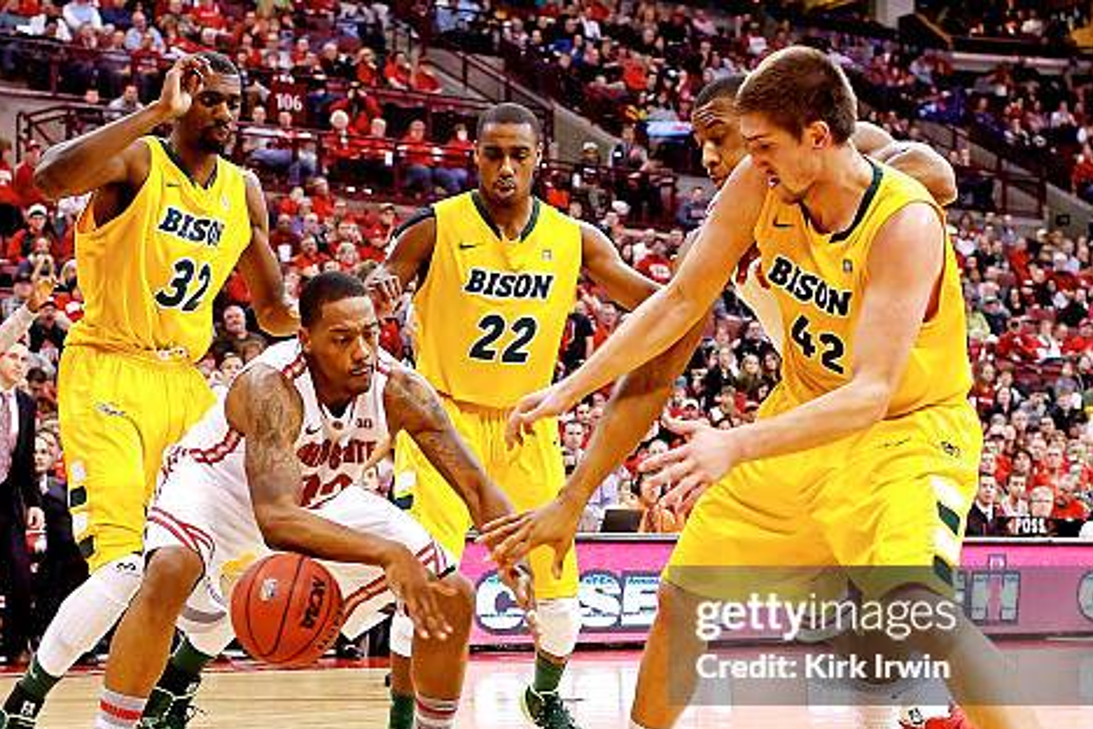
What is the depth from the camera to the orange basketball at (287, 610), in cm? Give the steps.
Edges: (287, 552), (287, 668)
Physical span parallel to the image plane ≈ 30.1 cm
Span in pixels = 668 − 552 = 116 px
Focal length ≈ 2080 px
Depth = focal length × physical span ÷ span in pixels = 2080 × 30.1 ÷ 116 = 539.7 cm
